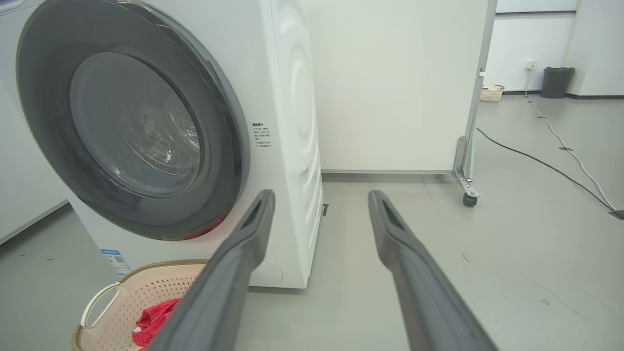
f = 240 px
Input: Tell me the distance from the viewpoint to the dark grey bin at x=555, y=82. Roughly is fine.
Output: 206 centimeters
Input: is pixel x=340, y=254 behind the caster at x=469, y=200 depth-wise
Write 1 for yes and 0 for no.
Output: 0
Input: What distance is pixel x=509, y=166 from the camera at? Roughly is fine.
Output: 109 centimeters
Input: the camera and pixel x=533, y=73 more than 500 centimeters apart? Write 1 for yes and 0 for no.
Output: 0
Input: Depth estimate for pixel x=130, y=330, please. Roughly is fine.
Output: 50 centimeters
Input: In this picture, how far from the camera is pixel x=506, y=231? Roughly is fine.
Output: 73 centimeters
